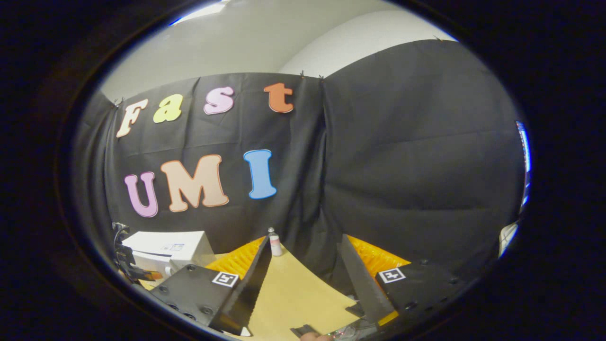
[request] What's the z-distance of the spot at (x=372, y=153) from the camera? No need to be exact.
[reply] 28 in.
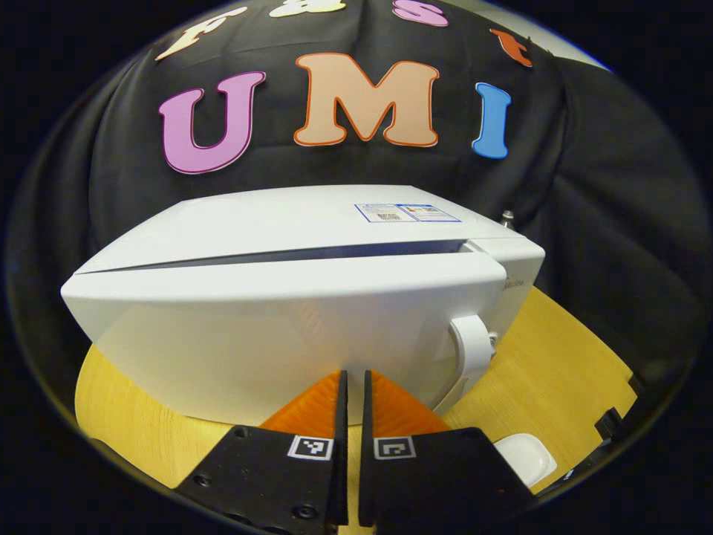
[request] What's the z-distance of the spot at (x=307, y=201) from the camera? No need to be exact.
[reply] 9 in.
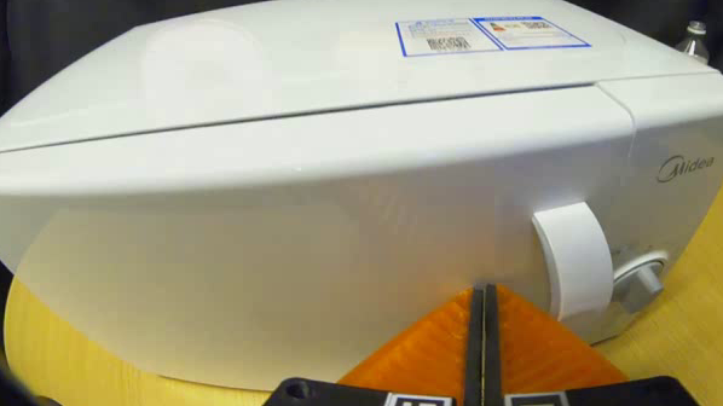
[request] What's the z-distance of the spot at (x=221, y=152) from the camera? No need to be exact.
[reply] 4 in.
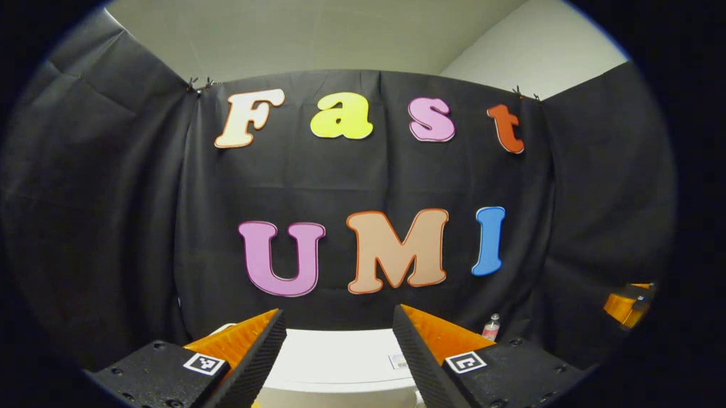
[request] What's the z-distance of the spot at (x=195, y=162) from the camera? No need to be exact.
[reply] 27 in.
